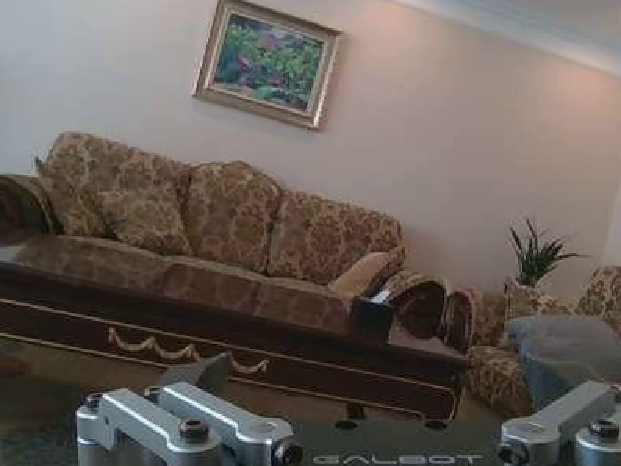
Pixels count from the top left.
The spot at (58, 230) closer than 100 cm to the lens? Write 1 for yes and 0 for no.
0
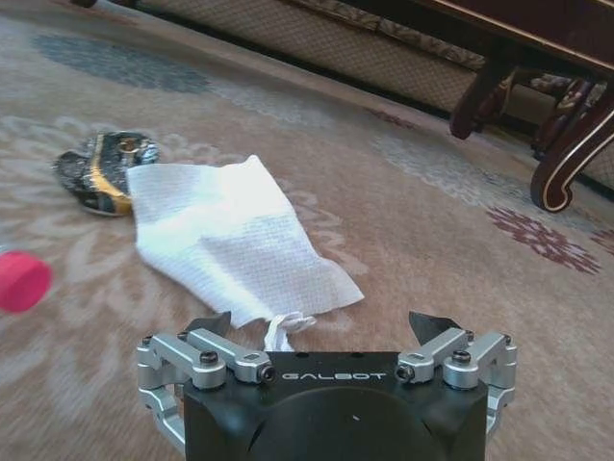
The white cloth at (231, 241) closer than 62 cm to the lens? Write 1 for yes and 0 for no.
1
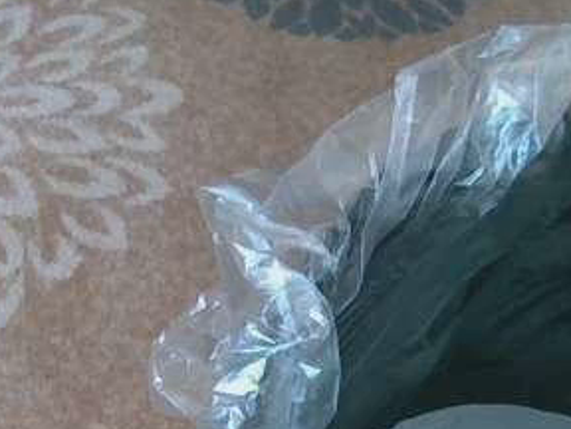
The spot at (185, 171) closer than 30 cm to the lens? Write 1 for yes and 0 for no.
0
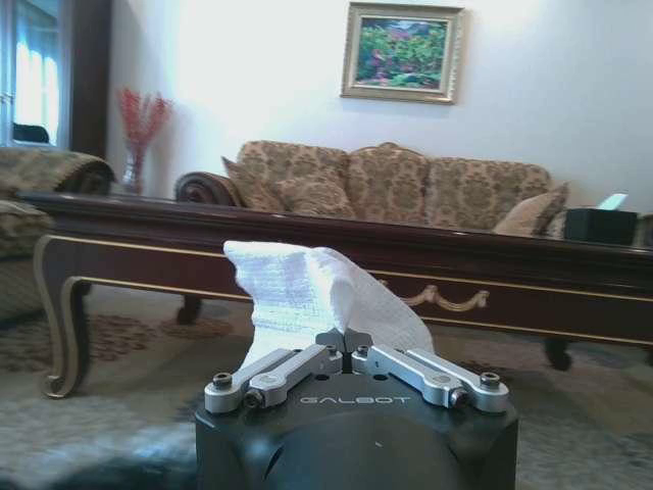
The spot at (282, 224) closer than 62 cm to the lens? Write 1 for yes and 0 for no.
0
